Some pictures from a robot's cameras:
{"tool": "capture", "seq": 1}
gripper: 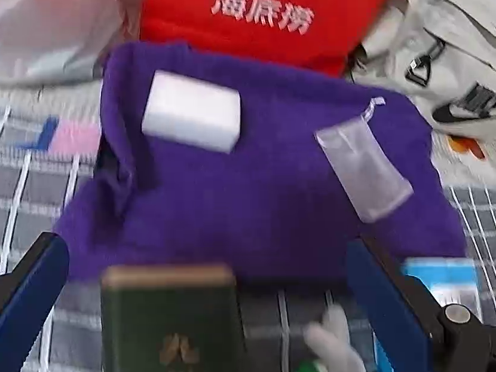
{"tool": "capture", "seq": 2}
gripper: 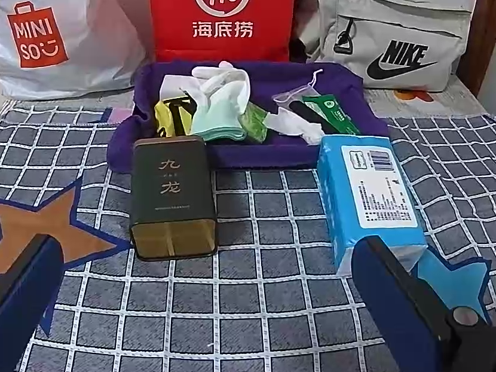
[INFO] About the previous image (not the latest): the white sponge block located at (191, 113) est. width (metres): 0.081
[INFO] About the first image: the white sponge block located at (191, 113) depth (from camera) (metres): 0.304
